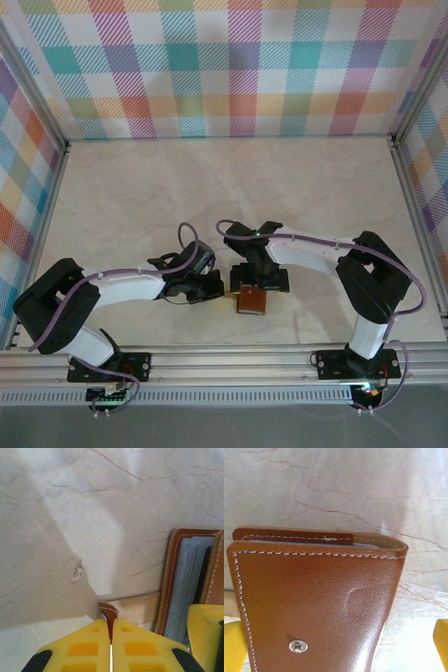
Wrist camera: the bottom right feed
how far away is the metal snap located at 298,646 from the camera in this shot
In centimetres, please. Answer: The depth is 9.4 centimetres.
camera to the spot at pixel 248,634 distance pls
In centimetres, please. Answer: That's 8.8 centimetres.
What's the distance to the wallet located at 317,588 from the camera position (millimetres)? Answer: Estimated at 77 millimetres.
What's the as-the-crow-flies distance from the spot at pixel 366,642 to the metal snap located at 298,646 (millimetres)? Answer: Straight line: 35 millimetres.
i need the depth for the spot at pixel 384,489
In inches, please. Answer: I'd say 3.1 inches.
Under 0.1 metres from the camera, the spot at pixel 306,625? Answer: Yep.
